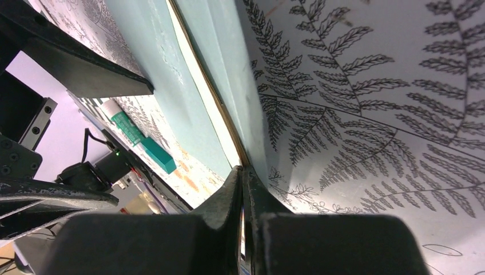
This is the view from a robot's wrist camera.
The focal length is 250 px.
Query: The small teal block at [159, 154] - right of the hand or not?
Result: no
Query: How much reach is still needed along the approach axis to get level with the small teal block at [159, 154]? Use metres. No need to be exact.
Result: 0.10 metres from the fingertips.
